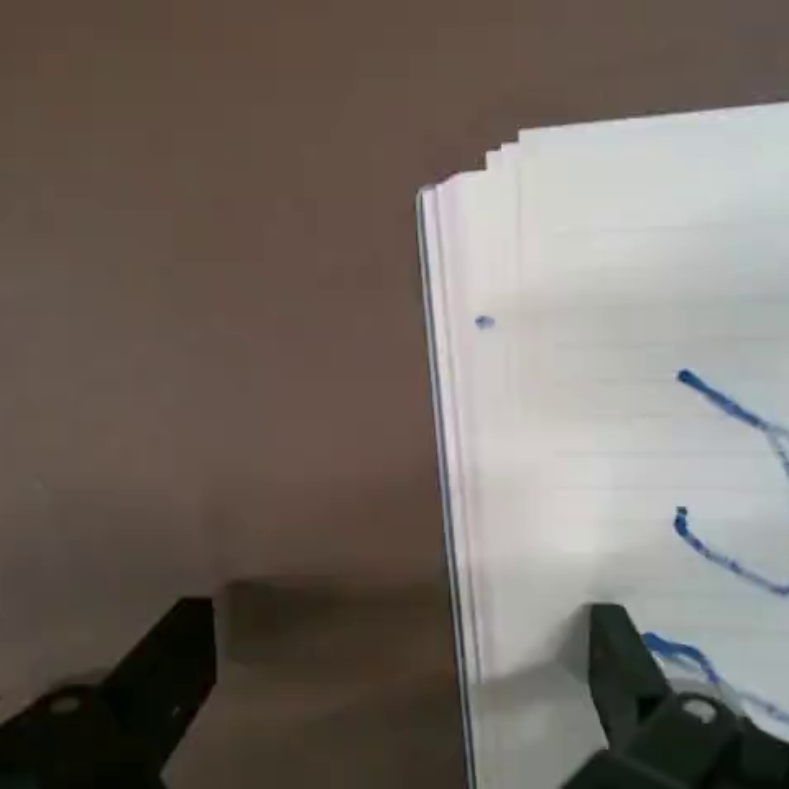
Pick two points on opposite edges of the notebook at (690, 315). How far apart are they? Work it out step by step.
Actual size ~ 12.3 cm
Edge pixels: (690, 113), (692, 677)
Apparent size = sqrt((692 - 690)**2 + (677 - 113)**2) = 564 px
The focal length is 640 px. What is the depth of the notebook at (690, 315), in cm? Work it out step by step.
Distance from the camera = focal length * actual size / apparent size = 640 * 12.3 / 564 = 14.0 cm
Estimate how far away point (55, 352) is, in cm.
15.6
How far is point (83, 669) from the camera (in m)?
0.158
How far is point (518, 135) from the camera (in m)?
0.143
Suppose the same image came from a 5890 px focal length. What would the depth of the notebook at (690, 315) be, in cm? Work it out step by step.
Distance from the camera = focal length * actual size / apparent size = 5890 * 12.3 / 564 = 128.5 cm
